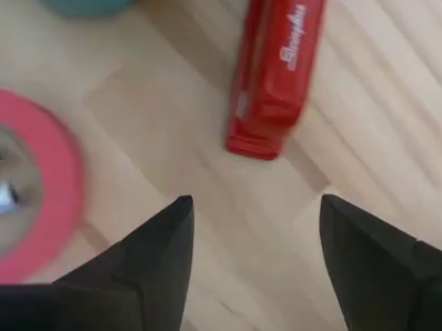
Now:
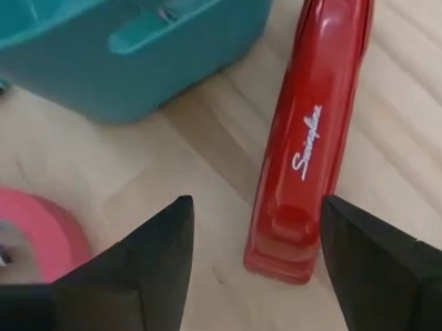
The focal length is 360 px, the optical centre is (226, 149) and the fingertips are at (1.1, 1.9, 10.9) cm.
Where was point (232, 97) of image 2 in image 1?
out of view
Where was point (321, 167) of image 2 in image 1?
[303, 59]
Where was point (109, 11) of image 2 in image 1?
out of view
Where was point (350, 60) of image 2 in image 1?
out of view
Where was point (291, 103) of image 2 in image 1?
[274, 2]
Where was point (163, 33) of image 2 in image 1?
out of view
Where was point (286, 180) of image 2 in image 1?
[276, 71]
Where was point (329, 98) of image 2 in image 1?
out of view
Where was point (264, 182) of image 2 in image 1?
[255, 73]
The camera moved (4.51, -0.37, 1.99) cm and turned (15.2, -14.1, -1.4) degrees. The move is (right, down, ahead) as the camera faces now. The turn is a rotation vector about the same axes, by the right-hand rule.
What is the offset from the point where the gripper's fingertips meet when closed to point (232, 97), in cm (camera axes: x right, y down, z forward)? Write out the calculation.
Match in image 1: out of view, so can't triangulate
Estimated depth ≈ 23.9 cm
Right of the camera = (x − centre x) × depth ÷ focal length = (232 − 226) × 23.9 ÷ 360 = 0.4 cm
Down from the camera = (y − centre y) × depth ÷ focal length = (97 − 149) × 23.9 ÷ 360 = -3.5 cm
From the fingertips = (right, down, depth) − fingertips = (0.4, -3.5, 23.9) − (1.1, 1.9, 10.9) = (-0.7, -5.4, 13.0) cm
Between the fingers? no
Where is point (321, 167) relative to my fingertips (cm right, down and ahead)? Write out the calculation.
Match in image 1: (303, 59)
Lens distortion: small
Corrected for the turn = (303, 59) rotated by (-15.2, 14.1, 1.4) degrees = (400, 156)
Parallax in x = 400 − 321 = 79 px
Pixels from centre = 400 − 226 = 174 px
Depth = (focal length × move right − pixels from centre × move ahead) ÷ parallax = (360 × 4.51 − 174 × 1.99) ÷ 79 = (1623.6 − 346.26) ÷ 79 = 1277.34 ÷ 79 = 16.2 cm
Right of the camera = (x − centre x) × depth ÷ focal length = (321 − 226) × 16.2 ÷ 360 = 4.3 cm
Down from the camera = (y − centre y) × depth ÷ focal length = (167 − 149) × 16.2 ÷ 360 = 0.8 cm
From the fingertips = (right, down, depth) − fingertips = (4.3, 0.8, 16.2) − (1.1, 1.9, 10.9) = (3.2, -1.1, 5.3) cm
Between the fingers? no
